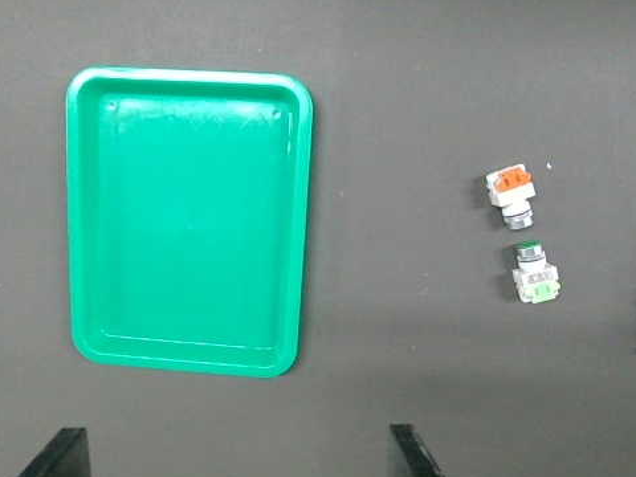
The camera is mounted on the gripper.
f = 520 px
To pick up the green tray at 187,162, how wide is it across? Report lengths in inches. 10.4 inches
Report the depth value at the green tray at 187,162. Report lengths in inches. 22.7 inches
